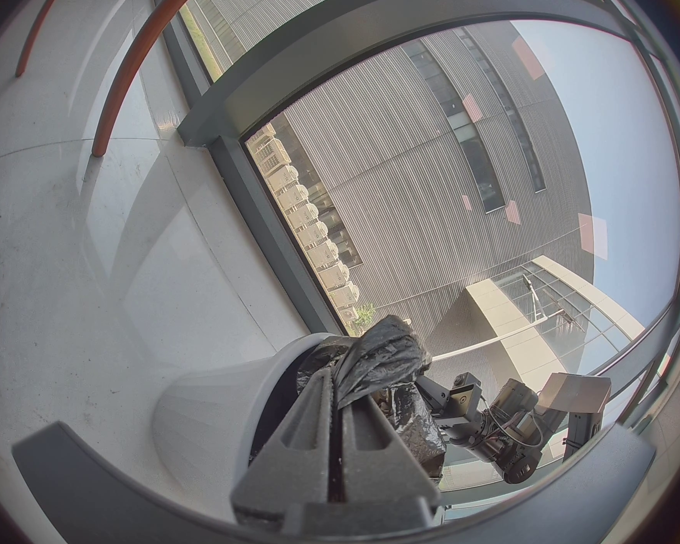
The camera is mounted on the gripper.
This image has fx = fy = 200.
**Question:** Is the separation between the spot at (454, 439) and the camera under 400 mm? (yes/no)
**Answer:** yes

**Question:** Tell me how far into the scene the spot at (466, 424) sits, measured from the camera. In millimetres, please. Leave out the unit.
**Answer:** 198

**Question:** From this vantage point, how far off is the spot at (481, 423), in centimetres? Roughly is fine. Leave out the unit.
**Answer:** 20

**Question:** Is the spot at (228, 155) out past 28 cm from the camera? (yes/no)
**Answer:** yes

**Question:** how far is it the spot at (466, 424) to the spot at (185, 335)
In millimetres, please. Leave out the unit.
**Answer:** 424

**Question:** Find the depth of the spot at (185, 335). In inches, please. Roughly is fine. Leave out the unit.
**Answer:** 10

